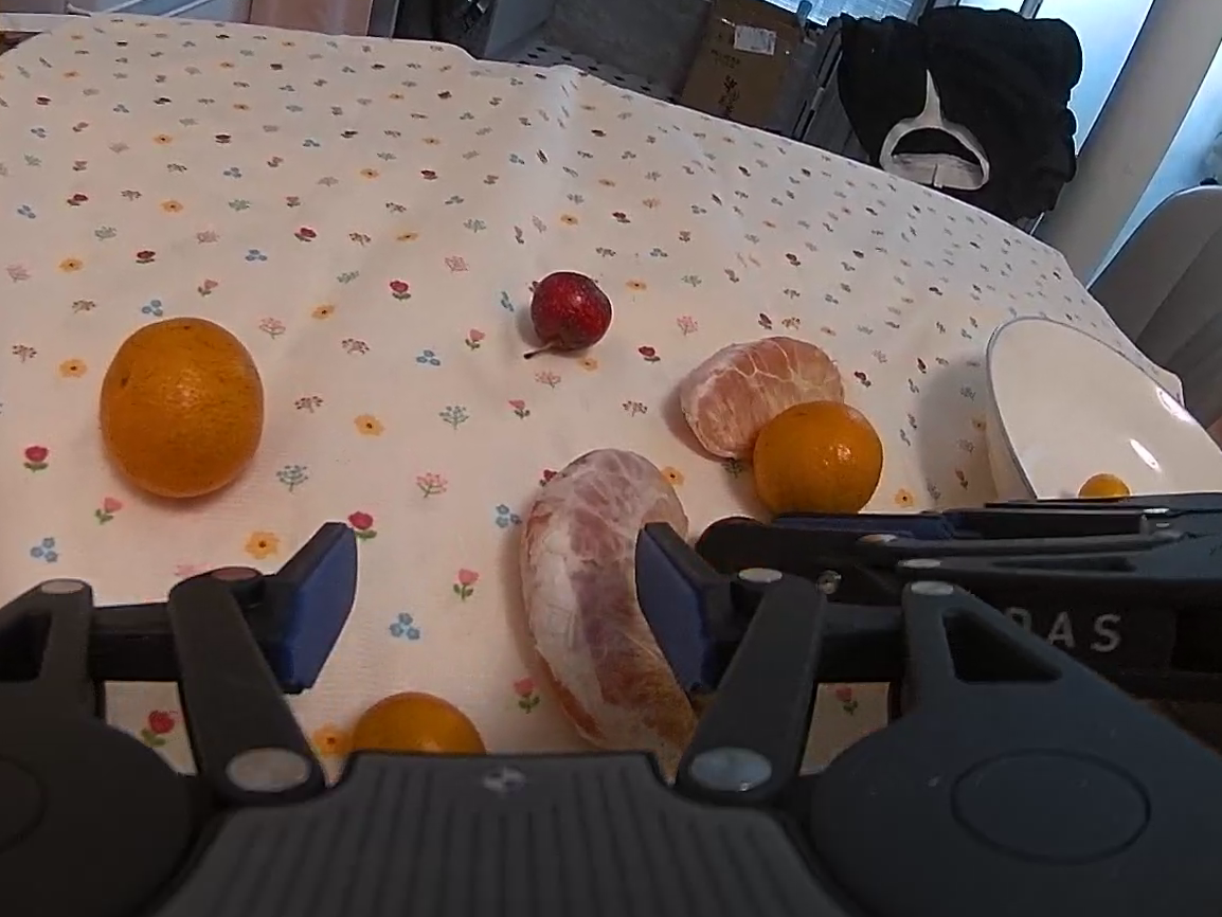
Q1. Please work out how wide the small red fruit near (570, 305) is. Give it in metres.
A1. The width of the small red fruit near (570, 305) is 0.026 metres.

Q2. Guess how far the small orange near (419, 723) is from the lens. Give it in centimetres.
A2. Seen from the camera, the small orange near (419, 723) lies at a depth of 13.4 centimetres.

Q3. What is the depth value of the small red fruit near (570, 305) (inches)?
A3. From where the picture was taken, the small red fruit near (570, 305) is about 9.6 inches away.

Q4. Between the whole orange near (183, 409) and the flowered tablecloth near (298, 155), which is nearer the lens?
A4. Looking at the flowered tablecloth near (298, 155) and the whole orange near (183, 409), what sits nearer the lens is the whole orange.

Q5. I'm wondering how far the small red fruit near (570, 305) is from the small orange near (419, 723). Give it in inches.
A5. The 3D distance between the small orange near (419, 723) and the small red fruit near (570, 305) comes to 5.6 inches.

